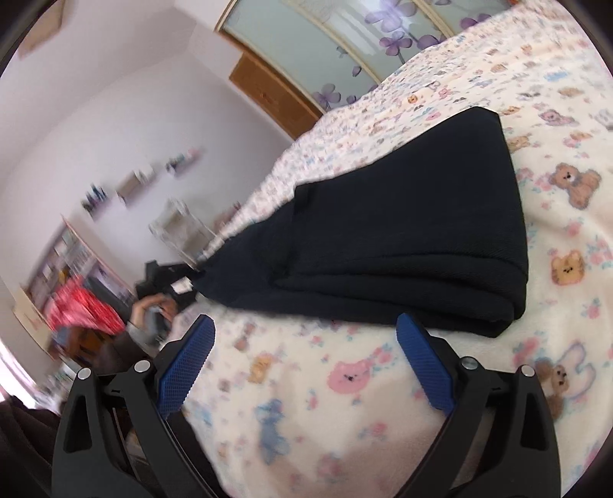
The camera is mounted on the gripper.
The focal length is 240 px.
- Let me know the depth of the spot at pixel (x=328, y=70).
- The spot at pixel (x=328, y=70) has a depth from the camera of 180 centimetres.
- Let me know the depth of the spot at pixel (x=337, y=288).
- The spot at pixel (x=337, y=288) has a depth from the camera of 17 centimetres.
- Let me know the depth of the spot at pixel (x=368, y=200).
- The spot at pixel (x=368, y=200) has a depth from the camera of 21 centimetres.
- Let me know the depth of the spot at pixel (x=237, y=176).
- The spot at pixel (x=237, y=176) has a depth from the camera of 275 centimetres.
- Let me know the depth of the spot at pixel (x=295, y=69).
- The spot at pixel (x=295, y=69) has a depth from the camera of 192 centimetres.
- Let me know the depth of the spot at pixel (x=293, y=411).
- The spot at pixel (x=293, y=411) has a depth from the camera of 12 centimetres.
